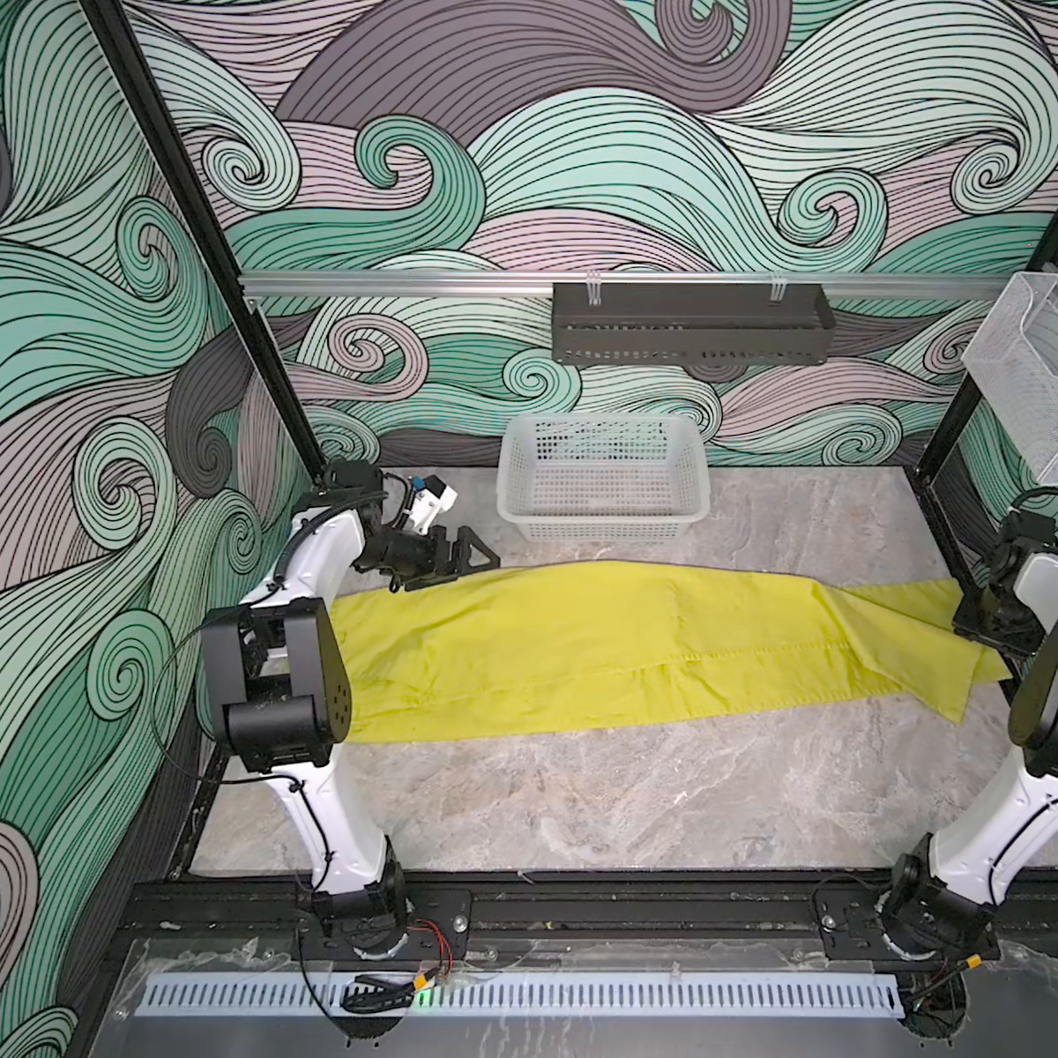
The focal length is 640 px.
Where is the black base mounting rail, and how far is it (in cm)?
(160, 916), 75.7 cm
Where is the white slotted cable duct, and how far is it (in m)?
(162, 995), 0.711 m
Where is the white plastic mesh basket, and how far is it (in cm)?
(568, 479), 121.4 cm
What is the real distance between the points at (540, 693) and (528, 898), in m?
0.262
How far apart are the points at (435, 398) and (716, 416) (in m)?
0.517
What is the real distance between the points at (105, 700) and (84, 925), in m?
0.240
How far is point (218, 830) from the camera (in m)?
0.820
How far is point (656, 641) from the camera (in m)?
0.985
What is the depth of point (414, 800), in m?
0.842
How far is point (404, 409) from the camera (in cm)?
116.8
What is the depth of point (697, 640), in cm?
99.8
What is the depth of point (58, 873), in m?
0.670
